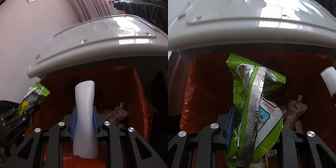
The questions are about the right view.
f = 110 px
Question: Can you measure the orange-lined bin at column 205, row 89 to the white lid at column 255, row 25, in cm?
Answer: 16.9 cm.

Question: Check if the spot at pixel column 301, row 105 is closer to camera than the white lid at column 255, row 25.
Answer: No.

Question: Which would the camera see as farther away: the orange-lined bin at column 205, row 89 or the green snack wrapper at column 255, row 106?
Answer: The orange-lined bin.

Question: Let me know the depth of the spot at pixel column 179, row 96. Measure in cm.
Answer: 47.1 cm.

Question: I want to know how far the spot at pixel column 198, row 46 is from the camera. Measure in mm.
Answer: 180 mm.

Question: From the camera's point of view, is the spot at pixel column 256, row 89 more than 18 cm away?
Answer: No.

